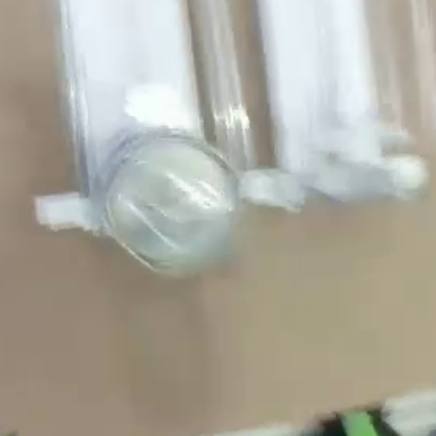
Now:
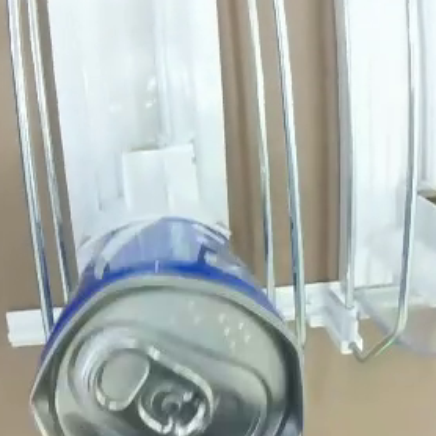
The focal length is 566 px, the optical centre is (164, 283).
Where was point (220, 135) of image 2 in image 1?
[186, 65]
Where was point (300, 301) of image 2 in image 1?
[253, 182]
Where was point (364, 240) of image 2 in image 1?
[296, 135]
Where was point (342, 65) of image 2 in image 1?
[267, 14]
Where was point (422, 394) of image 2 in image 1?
[363, 265]
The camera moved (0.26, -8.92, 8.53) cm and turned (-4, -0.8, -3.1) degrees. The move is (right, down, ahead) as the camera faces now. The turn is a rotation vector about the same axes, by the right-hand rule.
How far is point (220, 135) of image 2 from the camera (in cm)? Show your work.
Match in image 1: (186, 65)
Lens distortion: too large to triangulate
Depth by eye: about 21.8 cm
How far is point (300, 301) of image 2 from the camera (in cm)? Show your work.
Match in image 1: (253, 182)
Lens distortion: small
With the camera's turn undone = (253, 182) rotated by (4, 0.8, 3.1) degrees = (269, 146)
Disparity in y = 146 - 301 = -155 px
Pixels from centre = 146 - 283 = -137 px
Depth = (focal length * move down - pixels from centre * move ahead) / disparity = (566 * (-8.92) - (-137) * 8.53) / (-155) = (-5048.72 - (-1168.61)) / (-155) = -3880.11 / (-155) = 25.0 cm
